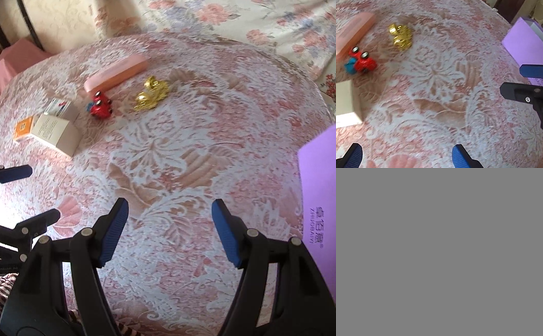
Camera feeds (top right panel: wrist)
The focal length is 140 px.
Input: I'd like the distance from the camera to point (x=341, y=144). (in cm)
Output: 15.3 centimetres.
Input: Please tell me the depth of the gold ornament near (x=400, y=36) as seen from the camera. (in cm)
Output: 26.4 centimetres.
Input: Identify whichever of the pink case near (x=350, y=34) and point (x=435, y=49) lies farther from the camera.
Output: Point (x=435, y=49).
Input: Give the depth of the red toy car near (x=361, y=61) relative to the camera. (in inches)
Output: 8.1 inches.
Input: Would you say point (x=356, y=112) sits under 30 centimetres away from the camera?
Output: Yes.
